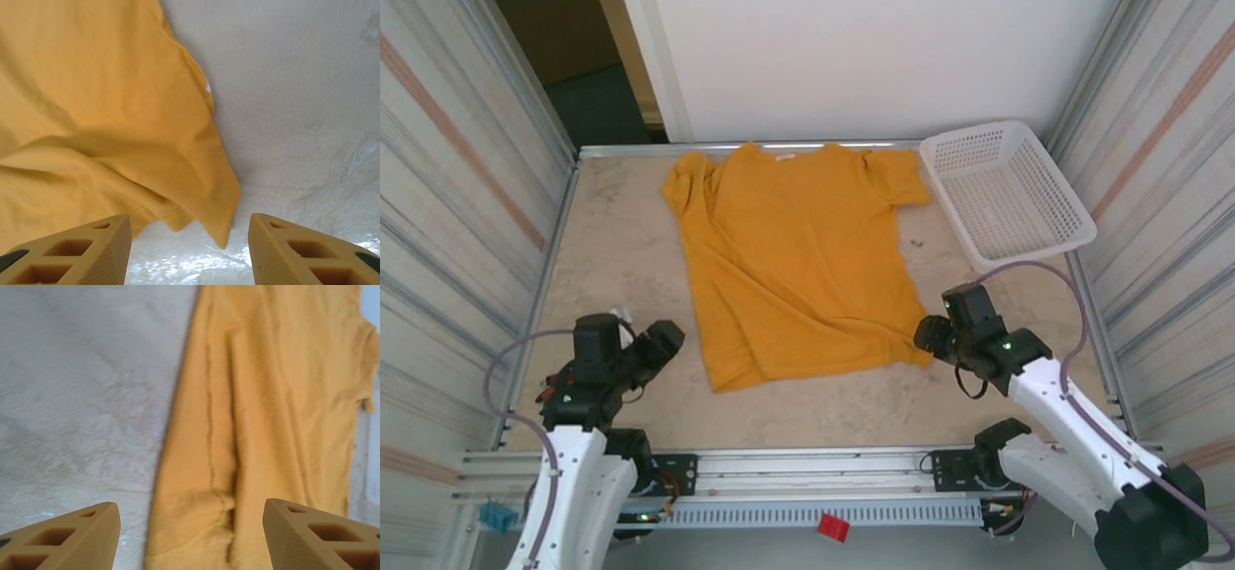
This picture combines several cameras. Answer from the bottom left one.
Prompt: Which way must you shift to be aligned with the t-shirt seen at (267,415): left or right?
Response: Right.

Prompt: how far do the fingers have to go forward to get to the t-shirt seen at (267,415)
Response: 7.8 inches.

